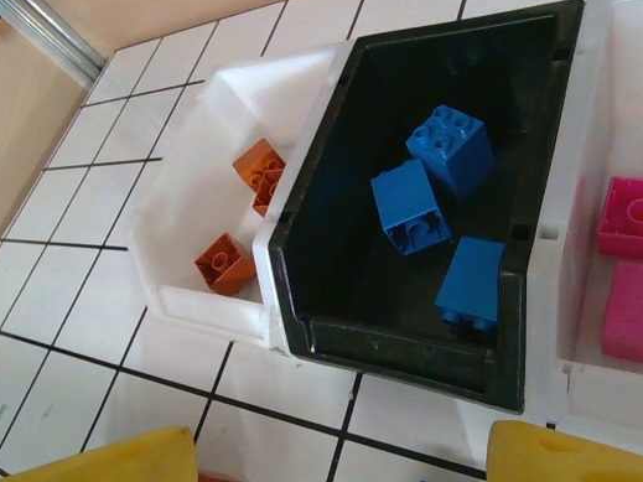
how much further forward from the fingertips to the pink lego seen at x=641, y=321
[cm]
9.2 centimetres.

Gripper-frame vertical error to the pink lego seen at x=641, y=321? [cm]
Down 2.9 centimetres.

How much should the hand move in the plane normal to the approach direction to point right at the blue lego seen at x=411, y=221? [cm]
Right 4.3 centimetres, down 2.4 centimetres.

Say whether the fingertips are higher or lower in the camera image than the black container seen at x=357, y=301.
Lower.

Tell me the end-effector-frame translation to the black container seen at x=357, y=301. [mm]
Right 15 millimetres, down 74 millimetres, forward 184 millimetres.

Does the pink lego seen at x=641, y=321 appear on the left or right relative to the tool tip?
Right.

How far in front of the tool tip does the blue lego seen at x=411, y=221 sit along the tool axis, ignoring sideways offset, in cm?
18.6 centimetres.

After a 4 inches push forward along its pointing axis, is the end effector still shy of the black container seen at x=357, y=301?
Yes.

